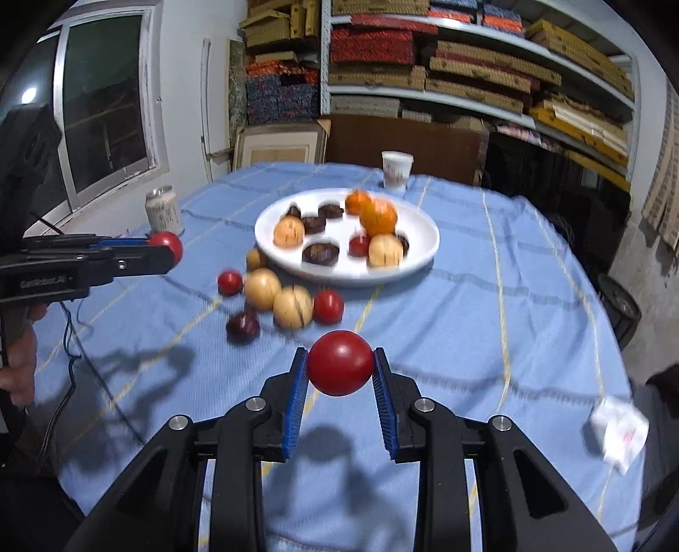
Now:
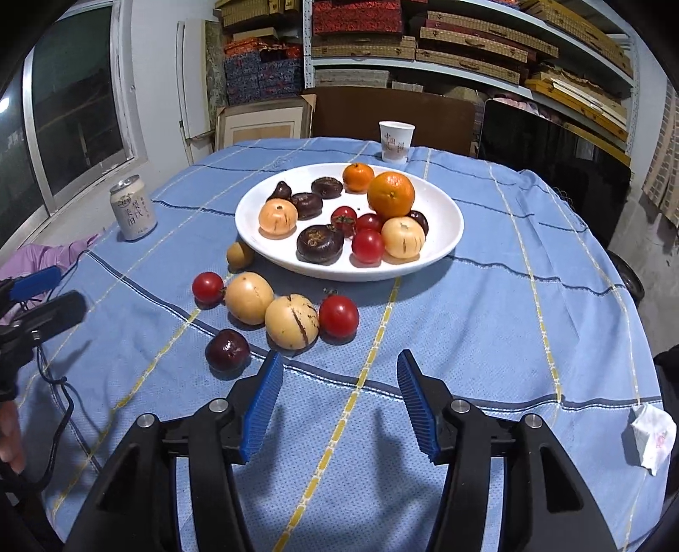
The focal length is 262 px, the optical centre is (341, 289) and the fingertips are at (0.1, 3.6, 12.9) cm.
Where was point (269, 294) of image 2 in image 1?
[278, 287]
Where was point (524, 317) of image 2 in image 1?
[487, 317]
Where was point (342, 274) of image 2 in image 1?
[336, 280]
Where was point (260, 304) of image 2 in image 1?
[271, 294]
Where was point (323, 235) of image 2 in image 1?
[323, 249]
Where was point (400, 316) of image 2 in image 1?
[378, 309]
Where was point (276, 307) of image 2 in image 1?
[283, 297]
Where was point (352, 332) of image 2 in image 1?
[338, 318]
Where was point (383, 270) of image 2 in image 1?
[368, 277]
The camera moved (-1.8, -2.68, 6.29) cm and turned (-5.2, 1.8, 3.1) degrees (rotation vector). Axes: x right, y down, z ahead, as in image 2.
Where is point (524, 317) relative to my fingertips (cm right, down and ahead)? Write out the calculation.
Match in image 1: (487, 317)
Lens distortion: too large to triangulate
Estimated depth ≈ 20.3 cm
Right of the camera ≈ 17.3 cm
Down from the camera ≈ 2.7 cm
From the fingertips = (right, down, depth) - fingertips = (17.3, 2.7, 20.3) - (0.1, 3.6, 12.9) = (17.2, -0.9, 7.4) cm
Between the fingers? no
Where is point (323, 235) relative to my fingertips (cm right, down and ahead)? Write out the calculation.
Match in image 1: (323, 249)
Lens distortion: small
With the camera's turn undone = (323, 249) rotated by (5.2, -1.8, -3.1) degrees = (311, 225)
Shift in x = 311 - 323 = -12 px
Pixels from centre = 311 - 341 = -30 px
Depth = (focal length · move right - pixels from centre · move ahead) / shift = (262 · (-1.8) - (-30) · 6.29) / (-12) = (-471.6 - (-188.7)) / (-12) = -282.9 / (-12) = 23.6 cm
Right of the camera = (x - centre x) · depth / focal length = (323 - 341) · 23.6 / 262 = -1.6 cm
Down from the camera = (y - centre y) · depth / focal length = (235 - 289) · 23.6 / 262 = -4.9 cm
From the fingertips = (right, down, depth) - fingertips = (-1.6, -4.9, 23.6) - (0.1, 3.6, 12.9) = (-1.7, -8.5, 10.7) cm
Between the fingers? no
